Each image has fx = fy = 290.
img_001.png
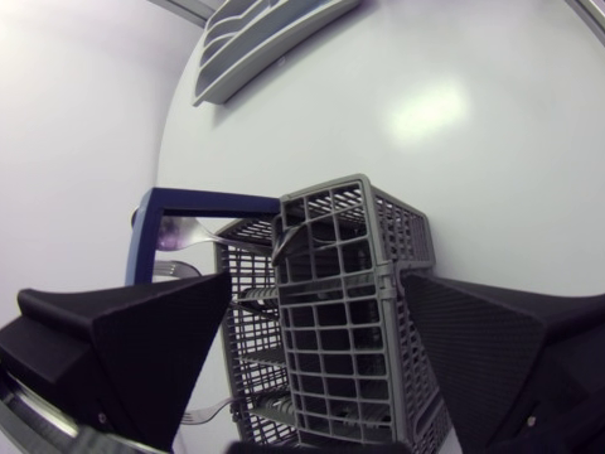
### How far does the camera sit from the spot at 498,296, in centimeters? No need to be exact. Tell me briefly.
The spot at 498,296 is at a depth of 6 cm.

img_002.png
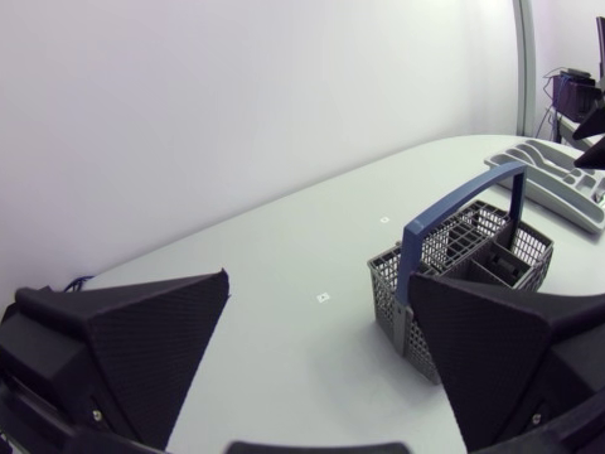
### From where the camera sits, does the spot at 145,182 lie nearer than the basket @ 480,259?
no

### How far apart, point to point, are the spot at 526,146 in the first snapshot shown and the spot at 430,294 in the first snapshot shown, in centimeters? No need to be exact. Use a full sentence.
The vector from the spot at 526,146 in the first snapshot shown to the spot at 430,294 in the first snapshot shown has a length of 19 cm.

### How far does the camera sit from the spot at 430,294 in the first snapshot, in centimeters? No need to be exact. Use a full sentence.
From where the picture was taken, the spot at 430,294 in the first snapshot is about 8 cm away.

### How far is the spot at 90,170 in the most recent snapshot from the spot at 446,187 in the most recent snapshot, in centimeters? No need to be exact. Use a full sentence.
The vector from the spot at 90,170 in the most recent snapshot to the spot at 446,187 in the most recent snapshot has a length of 88 cm.

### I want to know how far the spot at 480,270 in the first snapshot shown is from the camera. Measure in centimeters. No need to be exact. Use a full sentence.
The range from the camera to the spot at 480,270 in the first snapshot shown is 20 cm.

